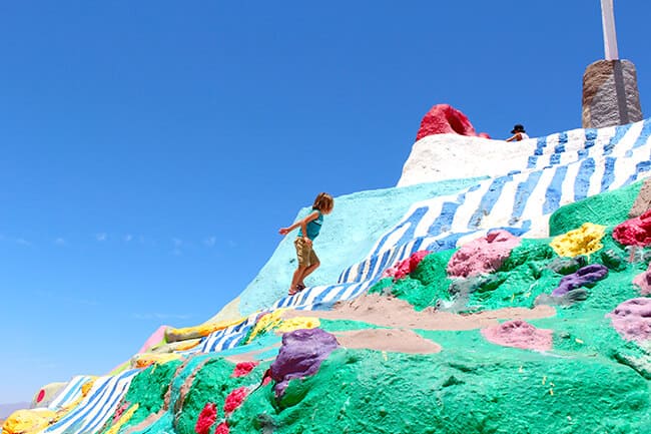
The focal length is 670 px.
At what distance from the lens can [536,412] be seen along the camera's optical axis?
8.44ft

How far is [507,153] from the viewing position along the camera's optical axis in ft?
49.0

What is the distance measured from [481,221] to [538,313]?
20.9ft

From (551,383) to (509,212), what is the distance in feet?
25.8

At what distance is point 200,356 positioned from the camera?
445 cm

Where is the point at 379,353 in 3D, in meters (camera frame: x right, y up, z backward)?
(0.24, -0.61, -3.00)

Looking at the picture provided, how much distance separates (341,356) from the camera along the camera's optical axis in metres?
3.08

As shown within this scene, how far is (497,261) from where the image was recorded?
5117mm

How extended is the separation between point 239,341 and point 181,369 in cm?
250

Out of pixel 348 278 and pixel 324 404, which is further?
pixel 348 278

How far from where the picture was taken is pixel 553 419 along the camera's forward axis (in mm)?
2555

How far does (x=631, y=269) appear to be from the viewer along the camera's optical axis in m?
4.30

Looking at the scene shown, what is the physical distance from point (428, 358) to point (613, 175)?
8.11m

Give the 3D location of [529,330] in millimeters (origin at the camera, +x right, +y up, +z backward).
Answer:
(1055, -586, -3461)

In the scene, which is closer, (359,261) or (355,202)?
(359,261)

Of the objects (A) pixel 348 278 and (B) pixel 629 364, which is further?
(A) pixel 348 278

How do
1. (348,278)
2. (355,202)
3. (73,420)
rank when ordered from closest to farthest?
(73,420), (348,278), (355,202)

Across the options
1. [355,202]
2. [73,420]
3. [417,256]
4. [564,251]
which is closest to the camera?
[564,251]

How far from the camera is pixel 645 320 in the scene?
3.33 m

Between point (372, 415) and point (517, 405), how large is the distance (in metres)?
0.58

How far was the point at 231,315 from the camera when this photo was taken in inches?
539

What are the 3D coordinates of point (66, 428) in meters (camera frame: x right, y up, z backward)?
(-2.68, -2.18, -6.91)

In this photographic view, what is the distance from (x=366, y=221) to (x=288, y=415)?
435 inches
